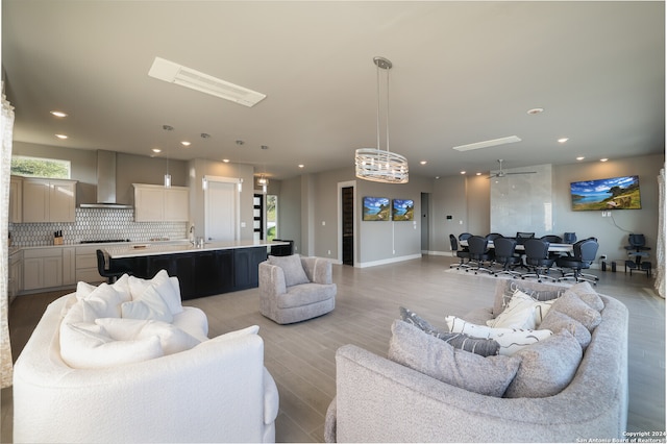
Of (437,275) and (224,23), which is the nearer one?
(224,23)

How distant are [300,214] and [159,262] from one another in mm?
5924

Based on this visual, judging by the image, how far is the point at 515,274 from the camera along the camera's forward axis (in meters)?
6.93

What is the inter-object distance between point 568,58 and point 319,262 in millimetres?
3597

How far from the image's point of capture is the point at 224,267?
5.29 metres

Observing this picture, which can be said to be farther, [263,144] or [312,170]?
[312,170]

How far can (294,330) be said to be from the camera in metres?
3.49

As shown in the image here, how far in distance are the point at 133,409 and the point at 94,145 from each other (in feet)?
21.3

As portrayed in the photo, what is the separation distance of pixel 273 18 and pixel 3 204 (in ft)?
8.81

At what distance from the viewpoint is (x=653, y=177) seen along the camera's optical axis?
686 cm

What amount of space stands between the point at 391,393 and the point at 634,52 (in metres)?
3.65

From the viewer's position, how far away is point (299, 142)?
5.57 m

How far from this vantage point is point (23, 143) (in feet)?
18.3

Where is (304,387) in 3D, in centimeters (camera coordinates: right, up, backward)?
(-23, -135, -234)

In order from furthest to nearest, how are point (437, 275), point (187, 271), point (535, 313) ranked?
point (437, 275), point (187, 271), point (535, 313)

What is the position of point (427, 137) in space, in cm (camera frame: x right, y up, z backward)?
(172, 155, -521)

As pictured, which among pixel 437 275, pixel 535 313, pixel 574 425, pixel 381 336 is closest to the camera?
pixel 574 425

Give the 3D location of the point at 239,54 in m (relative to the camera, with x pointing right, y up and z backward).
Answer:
(-0.86, 1.53, -2.61)

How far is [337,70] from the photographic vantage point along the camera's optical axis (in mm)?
2863

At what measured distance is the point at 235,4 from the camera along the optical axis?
6.59 feet

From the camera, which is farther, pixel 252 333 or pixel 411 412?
pixel 252 333

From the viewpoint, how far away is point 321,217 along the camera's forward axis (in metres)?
9.32

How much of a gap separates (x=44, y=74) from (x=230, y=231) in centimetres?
490
